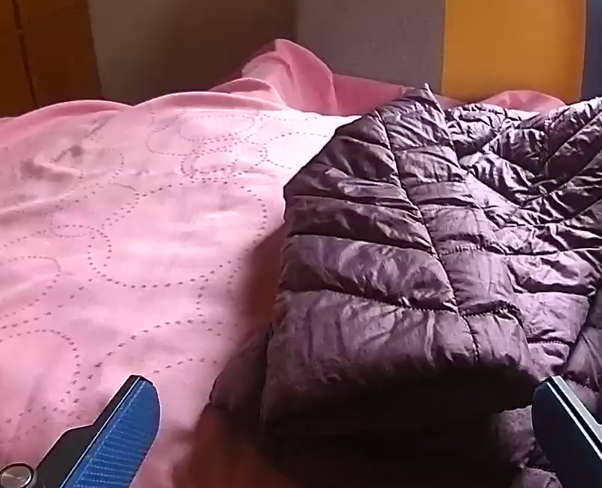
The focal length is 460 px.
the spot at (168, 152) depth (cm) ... 51.6
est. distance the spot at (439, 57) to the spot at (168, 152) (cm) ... 81.0
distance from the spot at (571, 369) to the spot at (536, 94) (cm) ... 96.8
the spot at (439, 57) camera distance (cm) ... 104.7
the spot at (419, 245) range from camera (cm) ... 25.3
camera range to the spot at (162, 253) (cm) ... 36.1
